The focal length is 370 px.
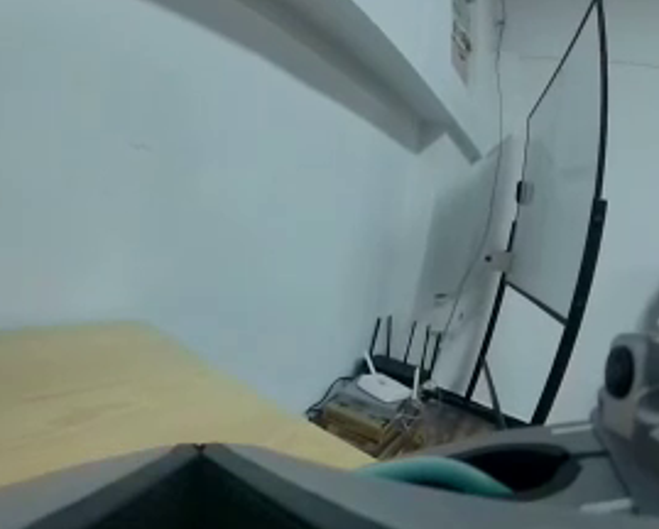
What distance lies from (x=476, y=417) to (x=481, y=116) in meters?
1.418

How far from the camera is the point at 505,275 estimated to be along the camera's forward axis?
1.809 meters

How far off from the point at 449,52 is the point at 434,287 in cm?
95.1

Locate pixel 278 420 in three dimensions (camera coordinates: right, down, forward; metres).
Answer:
(-0.051, 0.180, 0.414)

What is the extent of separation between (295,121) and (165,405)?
709 mm

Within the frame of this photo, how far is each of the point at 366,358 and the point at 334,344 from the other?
0.287m

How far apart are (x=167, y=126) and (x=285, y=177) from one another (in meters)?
0.348

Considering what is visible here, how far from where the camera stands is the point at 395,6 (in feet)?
2.943

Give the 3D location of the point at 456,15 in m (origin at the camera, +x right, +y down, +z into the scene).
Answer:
(0.590, -0.991, 1.432)

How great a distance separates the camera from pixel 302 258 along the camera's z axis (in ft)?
3.285

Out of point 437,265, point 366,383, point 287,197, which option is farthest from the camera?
point 437,265

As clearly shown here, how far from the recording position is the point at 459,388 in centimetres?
198.5

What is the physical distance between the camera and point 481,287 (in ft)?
6.264

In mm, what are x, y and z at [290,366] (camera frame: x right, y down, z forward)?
(-104, 297, 1079)

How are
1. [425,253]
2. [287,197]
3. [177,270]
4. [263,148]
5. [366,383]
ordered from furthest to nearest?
[425,253], [366,383], [287,197], [263,148], [177,270]

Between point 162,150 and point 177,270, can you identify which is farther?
point 177,270

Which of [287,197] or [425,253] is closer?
[287,197]

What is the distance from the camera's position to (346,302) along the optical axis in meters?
1.280

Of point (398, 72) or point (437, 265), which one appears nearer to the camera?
point (398, 72)

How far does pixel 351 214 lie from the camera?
117.7 cm

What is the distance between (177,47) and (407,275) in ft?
4.003

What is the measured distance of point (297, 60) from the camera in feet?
2.707

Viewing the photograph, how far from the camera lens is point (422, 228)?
5.015 feet
